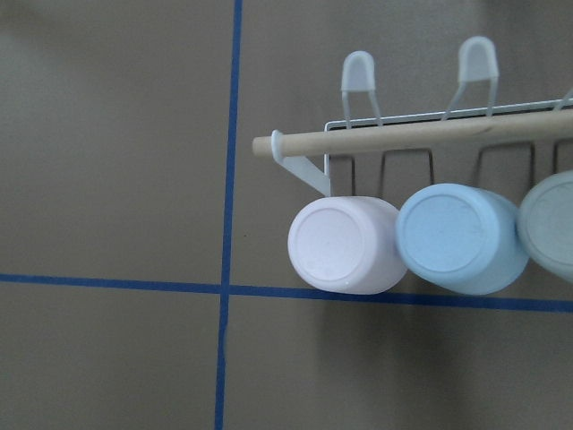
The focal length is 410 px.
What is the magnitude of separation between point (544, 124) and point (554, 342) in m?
0.23

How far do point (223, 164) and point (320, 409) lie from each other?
0.27 meters

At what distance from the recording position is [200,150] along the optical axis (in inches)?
18.23

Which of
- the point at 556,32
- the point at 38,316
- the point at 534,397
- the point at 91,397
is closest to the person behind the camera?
the point at 534,397

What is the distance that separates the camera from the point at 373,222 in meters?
0.24

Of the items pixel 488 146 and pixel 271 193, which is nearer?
pixel 488 146

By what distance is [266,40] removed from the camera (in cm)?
45.4

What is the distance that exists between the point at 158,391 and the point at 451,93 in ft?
1.40

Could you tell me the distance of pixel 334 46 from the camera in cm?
42.9

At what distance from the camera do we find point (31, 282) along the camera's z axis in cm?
51.3

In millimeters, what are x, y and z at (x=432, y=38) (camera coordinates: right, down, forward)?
(140, -170, 400)

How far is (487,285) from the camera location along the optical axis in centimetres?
24.8

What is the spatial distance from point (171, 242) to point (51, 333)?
19.3 cm

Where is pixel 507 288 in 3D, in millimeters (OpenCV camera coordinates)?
(190, 64, 357)

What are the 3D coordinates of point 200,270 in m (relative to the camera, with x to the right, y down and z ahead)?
(-0.094, 0.062, 0.446)

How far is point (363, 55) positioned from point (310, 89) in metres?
0.18

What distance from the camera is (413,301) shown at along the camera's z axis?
1.242 ft

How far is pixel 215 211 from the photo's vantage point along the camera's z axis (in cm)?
44.9

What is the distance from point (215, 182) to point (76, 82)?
244mm

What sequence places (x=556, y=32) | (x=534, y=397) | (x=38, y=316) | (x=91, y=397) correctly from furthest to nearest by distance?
(x=38, y=316)
(x=91, y=397)
(x=556, y=32)
(x=534, y=397)

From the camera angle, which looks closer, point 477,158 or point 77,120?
point 477,158

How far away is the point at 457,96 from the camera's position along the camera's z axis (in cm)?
38.3

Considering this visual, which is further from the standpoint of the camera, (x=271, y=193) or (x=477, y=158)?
(x=271, y=193)
